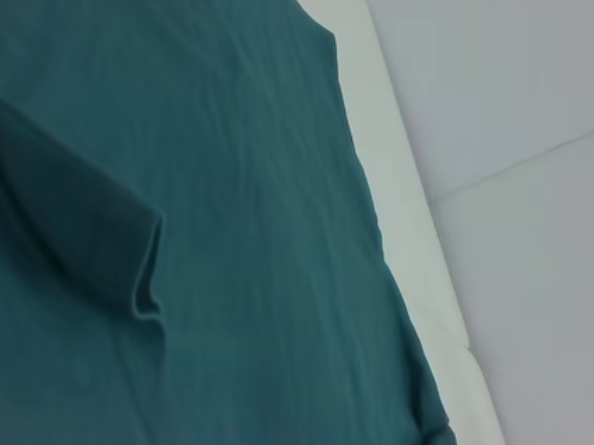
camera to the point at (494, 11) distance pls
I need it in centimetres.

Approximately 110cm

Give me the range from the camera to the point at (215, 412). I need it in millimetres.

Approximately 371mm

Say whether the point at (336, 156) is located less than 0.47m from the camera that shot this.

No

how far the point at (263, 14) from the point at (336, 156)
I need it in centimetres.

Approximately 13cm

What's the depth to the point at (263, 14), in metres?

Approximately 0.69m

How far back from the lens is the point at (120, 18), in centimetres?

Approximately 45cm

